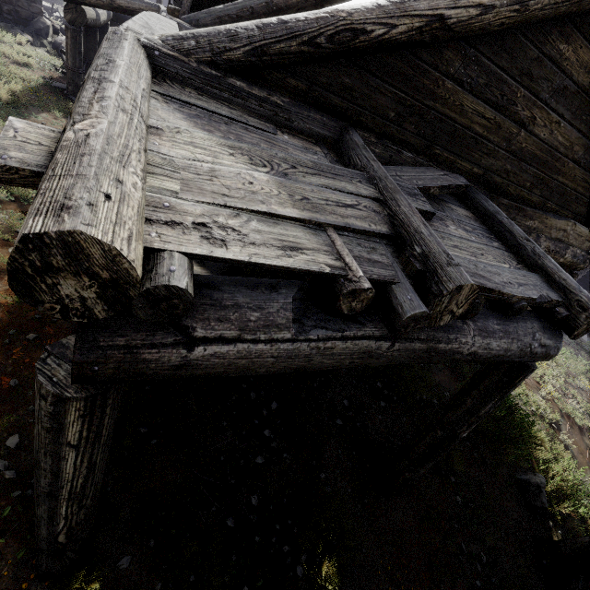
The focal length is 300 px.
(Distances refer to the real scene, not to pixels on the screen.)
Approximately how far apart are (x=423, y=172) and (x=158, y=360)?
353cm

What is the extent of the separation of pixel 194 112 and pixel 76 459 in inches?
102

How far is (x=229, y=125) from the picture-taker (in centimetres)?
247

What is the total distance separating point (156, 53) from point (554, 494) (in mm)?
10572

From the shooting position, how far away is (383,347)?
6.84 ft

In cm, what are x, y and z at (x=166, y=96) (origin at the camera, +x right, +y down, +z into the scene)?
(-101, -156, 232)

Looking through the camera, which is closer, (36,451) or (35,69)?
(36,451)

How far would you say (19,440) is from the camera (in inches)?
125

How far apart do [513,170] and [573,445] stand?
28.1 feet

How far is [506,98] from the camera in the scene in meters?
3.58

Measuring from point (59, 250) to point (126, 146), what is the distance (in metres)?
0.74

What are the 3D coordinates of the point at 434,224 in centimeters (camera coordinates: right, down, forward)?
(146, -74, 308)

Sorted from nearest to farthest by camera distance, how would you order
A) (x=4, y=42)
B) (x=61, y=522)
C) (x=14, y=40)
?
(x=61, y=522)
(x=4, y=42)
(x=14, y=40)

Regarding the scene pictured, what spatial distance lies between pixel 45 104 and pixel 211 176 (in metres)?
10.4

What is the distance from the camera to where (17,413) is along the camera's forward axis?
329 centimetres

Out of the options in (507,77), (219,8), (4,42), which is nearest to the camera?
(507,77)

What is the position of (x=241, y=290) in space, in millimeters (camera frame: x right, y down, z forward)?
(-306, -24, 1676)

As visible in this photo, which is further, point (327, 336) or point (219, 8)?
point (219, 8)

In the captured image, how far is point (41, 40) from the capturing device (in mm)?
12383

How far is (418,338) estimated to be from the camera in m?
2.23

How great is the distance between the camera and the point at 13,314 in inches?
150

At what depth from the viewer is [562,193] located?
16.8 feet

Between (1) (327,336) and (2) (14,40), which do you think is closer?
(1) (327,336)
